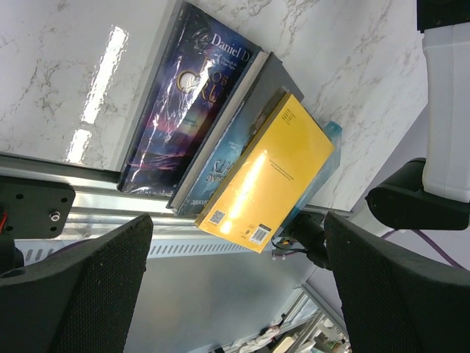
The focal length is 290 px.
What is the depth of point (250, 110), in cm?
34.4
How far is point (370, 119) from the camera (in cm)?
64.1
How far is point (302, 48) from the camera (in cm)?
40.9
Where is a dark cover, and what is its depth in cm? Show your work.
Location: (206, 56)
Edges: (121, 191), (222, 24)
Span in pixels = √((222 − 121)² + (191 − 24)²) = 195 px
Physical span ≈ 21.8 cm
Depth = focal length × physical span / span in pixels = 290 × 21.8 / 195 = 32.4 cm
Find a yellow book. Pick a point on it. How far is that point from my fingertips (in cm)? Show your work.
Where the fingertips would meet: pixel (236, 213), depth ≈ 14.9 cm
Yellow book: pixel (261, 187), depth ≈ 41.6 cm
Ahead = object depth − fingertip depth = 41.6 − 14.9 = 26.7 cm
Right of the fingertips ≈ 3.4 cm
Down from the fingertips ≈ -0.4 cm
Total distance = √(ahead² + right² + down²) = √(26.7² + 3.4² + (-0.4)²) = 26.9 cm
